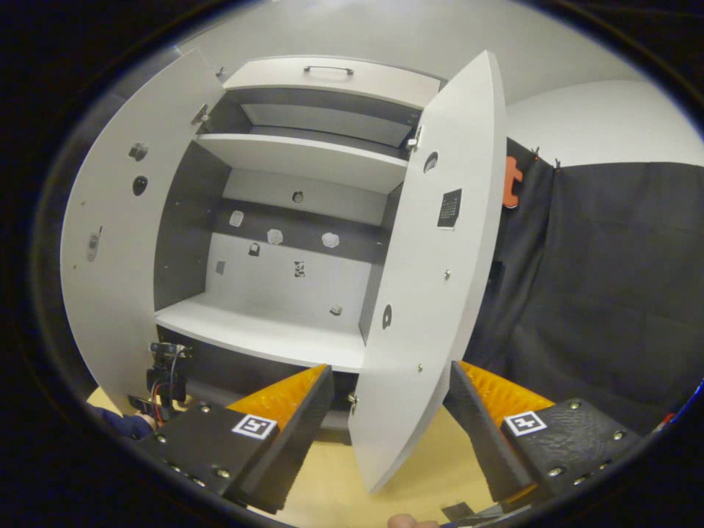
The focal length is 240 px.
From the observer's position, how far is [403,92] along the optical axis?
358 millimetres

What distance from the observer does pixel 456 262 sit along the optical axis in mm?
163

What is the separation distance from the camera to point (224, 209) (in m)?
0.58

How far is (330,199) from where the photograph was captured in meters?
0.59

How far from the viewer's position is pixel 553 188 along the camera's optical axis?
732 mm

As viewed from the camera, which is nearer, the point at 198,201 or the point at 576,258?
the point at 198,201

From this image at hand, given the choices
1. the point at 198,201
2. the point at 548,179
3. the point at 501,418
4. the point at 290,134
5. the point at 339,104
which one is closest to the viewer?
the point at 501,418

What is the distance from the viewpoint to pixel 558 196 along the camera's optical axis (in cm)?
71.0

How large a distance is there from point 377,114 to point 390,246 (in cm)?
35.7

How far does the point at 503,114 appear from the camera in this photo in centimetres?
13.0

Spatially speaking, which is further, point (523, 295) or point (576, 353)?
point (523, 295)

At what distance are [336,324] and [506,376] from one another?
0.83 meters

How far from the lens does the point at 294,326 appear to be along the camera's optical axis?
566 millimetres

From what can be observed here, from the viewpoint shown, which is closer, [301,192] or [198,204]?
[198,204]

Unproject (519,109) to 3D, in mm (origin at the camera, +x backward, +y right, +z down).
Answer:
(-1050, 1181, -1358)

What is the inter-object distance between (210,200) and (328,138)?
0.38 metres

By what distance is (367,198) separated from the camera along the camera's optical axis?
596 millimetres

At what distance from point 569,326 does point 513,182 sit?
700 millimetres

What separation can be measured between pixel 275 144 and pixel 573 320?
3.694 feet

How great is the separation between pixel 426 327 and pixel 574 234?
959 millimetres

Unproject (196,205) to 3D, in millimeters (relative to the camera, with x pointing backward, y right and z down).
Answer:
(-470, -386, -160)

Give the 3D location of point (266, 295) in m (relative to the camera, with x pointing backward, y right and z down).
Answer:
(-0.610, -0.237, 0.097)

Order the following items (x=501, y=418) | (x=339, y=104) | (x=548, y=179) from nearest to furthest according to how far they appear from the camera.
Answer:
(x=501, y=418), (x=339, y=104), (x=548, y=179)
